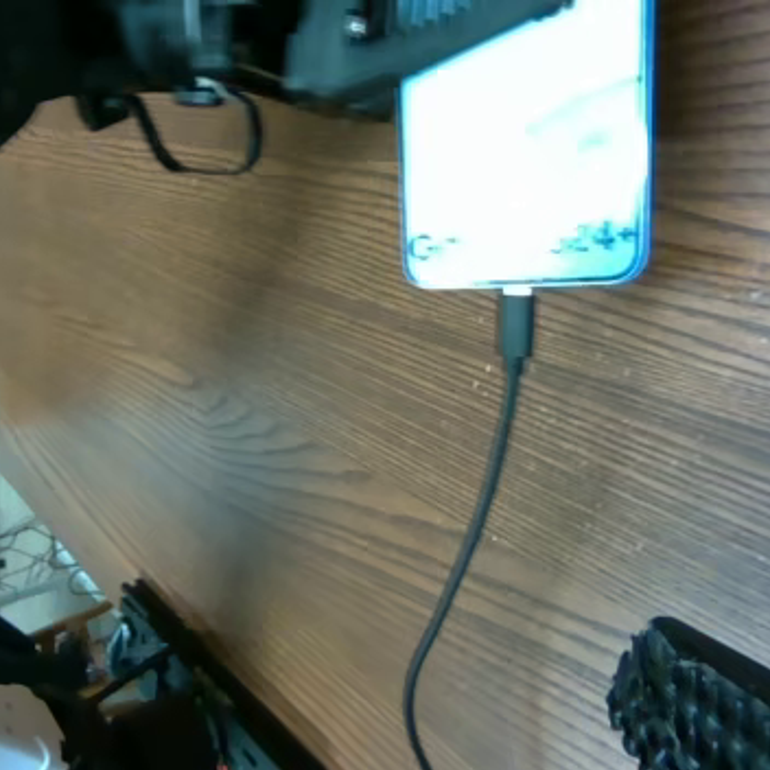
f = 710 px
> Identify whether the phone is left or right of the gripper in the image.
Right
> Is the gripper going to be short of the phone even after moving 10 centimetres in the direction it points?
Yes
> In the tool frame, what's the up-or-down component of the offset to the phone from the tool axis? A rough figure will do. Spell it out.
Six centimetres up
